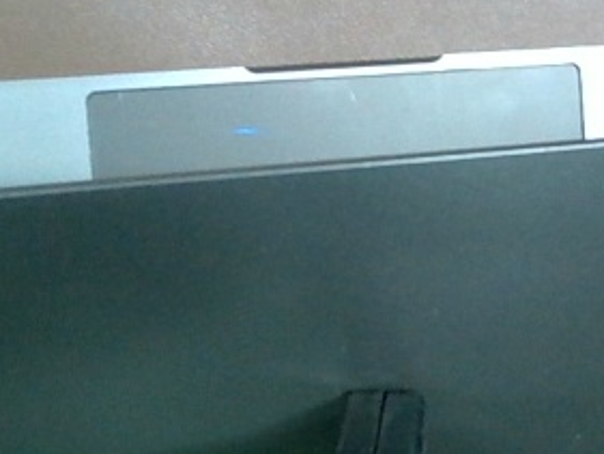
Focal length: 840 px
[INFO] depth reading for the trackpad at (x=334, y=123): 0.225 meters
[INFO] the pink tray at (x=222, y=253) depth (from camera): not visible
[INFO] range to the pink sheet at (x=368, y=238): pink sheet not visible
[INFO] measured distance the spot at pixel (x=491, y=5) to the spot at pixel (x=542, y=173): 0.093 meters
